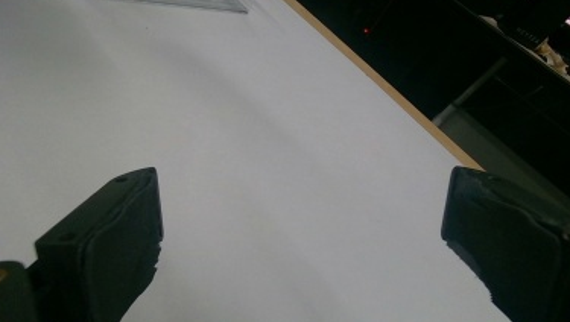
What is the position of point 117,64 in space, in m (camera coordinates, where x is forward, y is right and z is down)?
(0.238, -0.123, -0.071)

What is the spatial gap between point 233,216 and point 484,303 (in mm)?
204

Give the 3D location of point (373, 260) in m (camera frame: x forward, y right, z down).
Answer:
(0.229, 0.060, 0.068)

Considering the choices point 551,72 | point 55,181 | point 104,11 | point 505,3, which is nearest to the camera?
point 55,181

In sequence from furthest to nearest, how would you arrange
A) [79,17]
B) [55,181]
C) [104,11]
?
[104,11]
[79,17]
[55,181]

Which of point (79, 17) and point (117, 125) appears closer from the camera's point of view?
point (117, 125)

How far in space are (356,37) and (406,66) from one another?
35.7 centimetres

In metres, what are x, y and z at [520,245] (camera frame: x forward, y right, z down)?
(0.070, 0.049, 0.018)

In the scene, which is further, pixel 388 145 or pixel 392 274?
pixel 388 145

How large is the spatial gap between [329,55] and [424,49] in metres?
1.328

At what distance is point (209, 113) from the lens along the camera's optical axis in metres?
0.250

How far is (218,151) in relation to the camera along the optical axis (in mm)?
228

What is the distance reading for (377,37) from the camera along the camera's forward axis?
5.847 ft

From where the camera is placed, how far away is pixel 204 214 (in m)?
0.189

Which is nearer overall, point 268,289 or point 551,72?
point 268,289

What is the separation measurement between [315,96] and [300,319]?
0.759 feet

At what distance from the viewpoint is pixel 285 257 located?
19.6 centimetres

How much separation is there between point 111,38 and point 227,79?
9.6 centimetres

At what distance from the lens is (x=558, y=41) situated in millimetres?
1182

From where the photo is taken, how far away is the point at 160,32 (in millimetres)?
292

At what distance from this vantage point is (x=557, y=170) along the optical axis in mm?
1450

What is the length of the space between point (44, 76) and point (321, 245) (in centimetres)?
20.5

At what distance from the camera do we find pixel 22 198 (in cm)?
14.8
